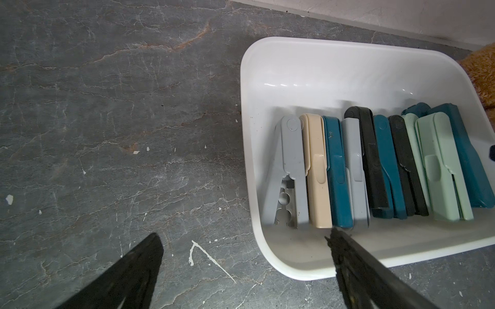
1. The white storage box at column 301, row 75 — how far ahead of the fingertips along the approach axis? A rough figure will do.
around 23 cm
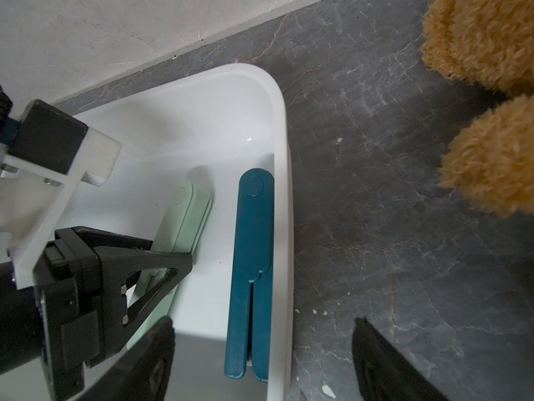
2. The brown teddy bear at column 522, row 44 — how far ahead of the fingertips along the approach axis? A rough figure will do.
around 8 cm
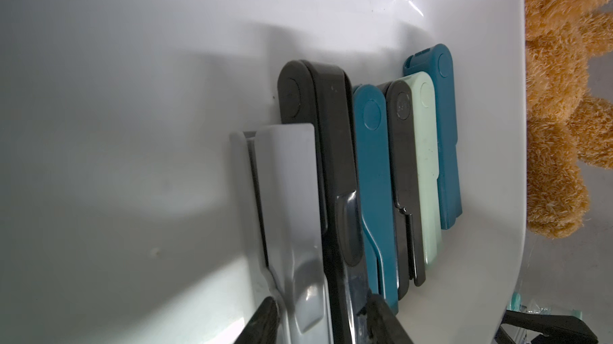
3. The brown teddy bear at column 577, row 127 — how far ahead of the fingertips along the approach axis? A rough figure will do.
around 21 cm
